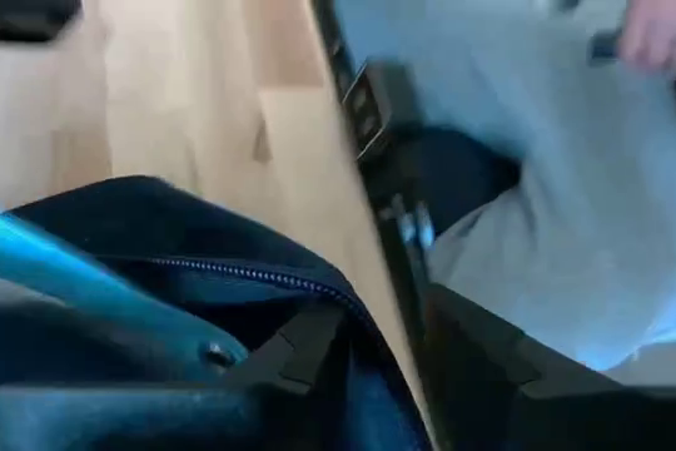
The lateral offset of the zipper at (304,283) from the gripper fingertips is 2cm to the left.
